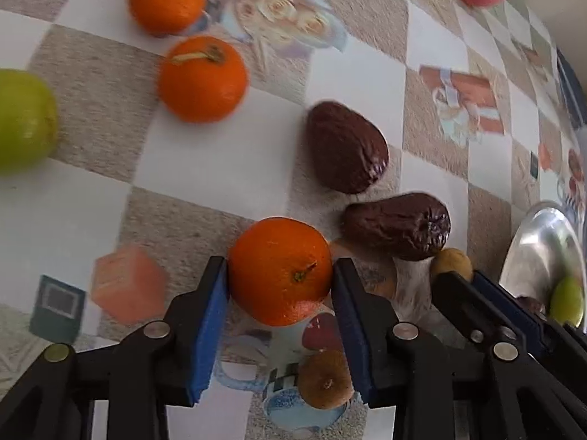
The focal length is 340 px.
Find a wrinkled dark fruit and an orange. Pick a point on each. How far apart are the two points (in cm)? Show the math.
Wrinkled dark fruit: at (411, 224), depth ≈ 14.6 cm
Orange: at (281, 262), depth ≈ 10.9 cm
Offset across the image ≈ 6.0 cm
Depth offset = 14.6 − 10.9 = 3.7 cm
Straight-line distance = √(offset across the image² + depth offset²) = √(6.0² + 3.7²) = 7.0 cm
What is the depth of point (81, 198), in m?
0.117
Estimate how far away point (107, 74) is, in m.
0.132
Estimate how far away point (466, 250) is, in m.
0.197
